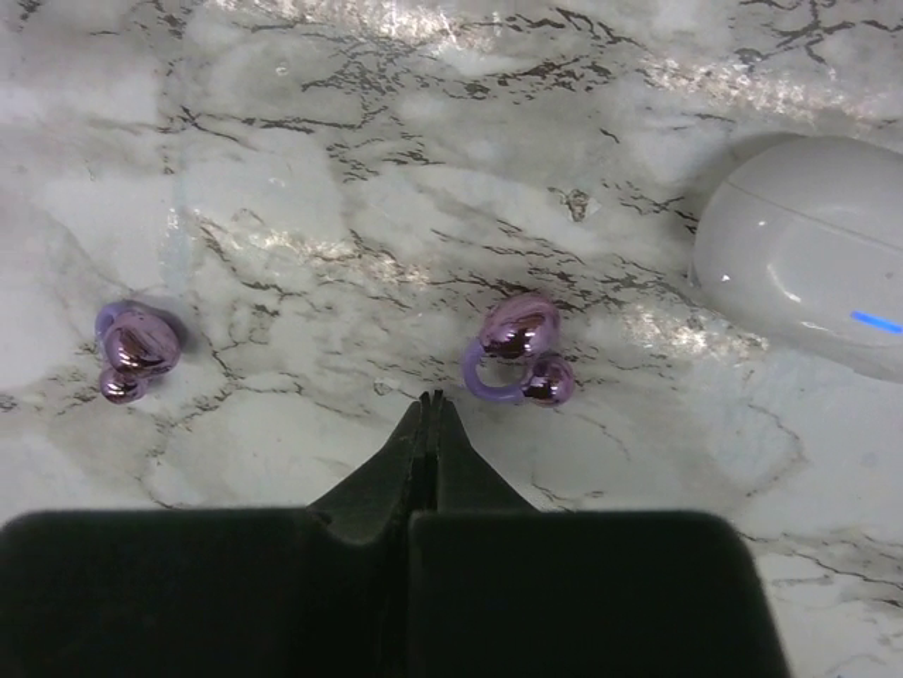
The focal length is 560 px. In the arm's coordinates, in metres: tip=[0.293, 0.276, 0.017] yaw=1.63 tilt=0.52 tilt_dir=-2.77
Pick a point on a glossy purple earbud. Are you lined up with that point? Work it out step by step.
Glossy purple earbud: pixel (522, 325)
Going straight down, the gripper lands at: (435, 409)
Offset right in the image ≈ 0.023 m
Offset up in the image ≈ 0.029 m
Image right, in the arm's axes = (cos(yaw), sin(yaw)) = (cos(1.63), sin(1.63)) = (-0.059, 0.998)
Image up, in the arm's axes = (-sin(yaw), cos(yaw)) = (-0.998, -0.059)
Move = offset right × image right + offset up × image up = 0.023 × (-0.059, 0.998) + 0.029 × (-0.998, -0.059) = (-0.030, 0.021) m
Target = tip + move = (0.293, 0.276) + (-0.030, 0.021) = (0.263, 0.297) m
Distance to move = √((-0.030)² + 0.021²) = 0.037 m
Lined up (within 0.02 m)? 0.037 ≥ 0.02, so no
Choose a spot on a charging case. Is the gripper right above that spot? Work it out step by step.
Charging case: pixel (797, 253)
Going straight down, the gripper lands at: (435, 409)
Offset right in the image ≈ 0.073 m
Offset up in the image ≈ 0.051 m
Image right, in the arm's axes = (cos(yaw), sin(yaw)) = (cos(1.63), sin(1.63)) = (-0.059, 0.998)
Image up, in the arm's axes = (-sin(yaw), cos(yaw)) = (-0.998, -0.059)
Move = offset right × image right + offset up × image up = 0.073 × (-0.059, 0.998) + 0.051 × (-0.998, -0.059) = (-0.055, 0.070) m
Target = tip + move = (0.293, 0.276) + (-0.055, 0.070) = (0.238, 0.346) m
Distance to move = √((-0.055)² + 0.070²) = 0.089 m
Lined up (within 0.02 m)? 0.089 ≥ 0.02, so no
